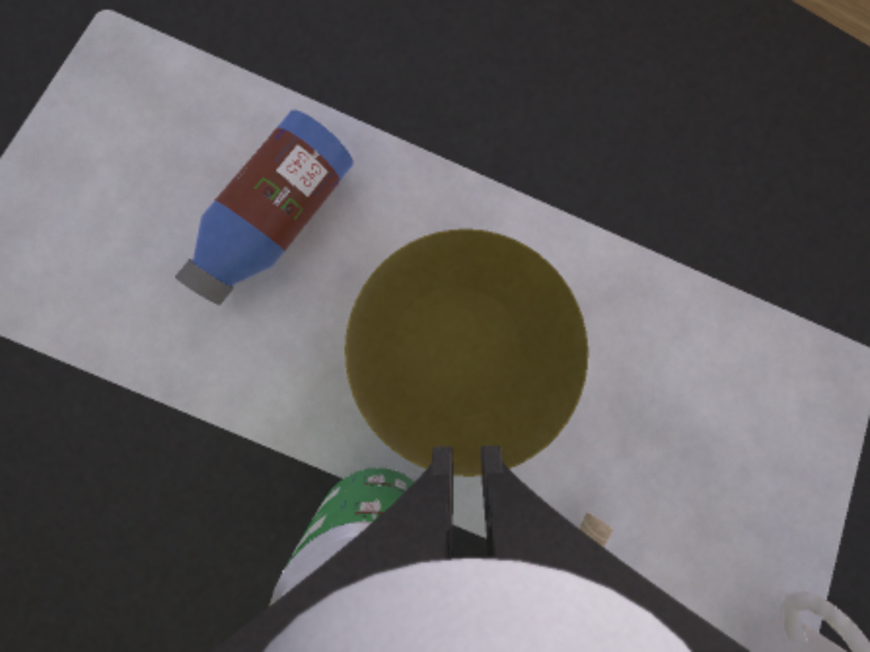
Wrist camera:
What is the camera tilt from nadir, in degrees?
6°
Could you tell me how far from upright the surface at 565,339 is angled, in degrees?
14°
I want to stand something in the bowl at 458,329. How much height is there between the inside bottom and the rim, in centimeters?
5.7 centimetres
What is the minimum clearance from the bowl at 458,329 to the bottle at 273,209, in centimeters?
6.3 centimetres
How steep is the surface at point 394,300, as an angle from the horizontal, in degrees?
55°
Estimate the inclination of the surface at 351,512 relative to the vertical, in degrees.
0°
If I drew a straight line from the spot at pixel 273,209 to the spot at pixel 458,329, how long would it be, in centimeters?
13.9 centimetres
